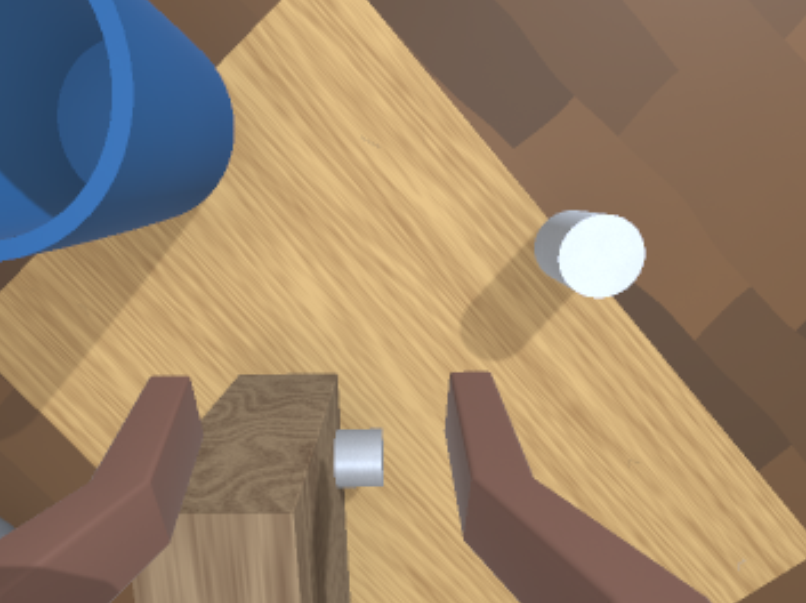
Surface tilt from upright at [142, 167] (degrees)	1
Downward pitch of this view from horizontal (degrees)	79
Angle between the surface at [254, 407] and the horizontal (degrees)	90
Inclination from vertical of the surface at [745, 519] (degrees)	90
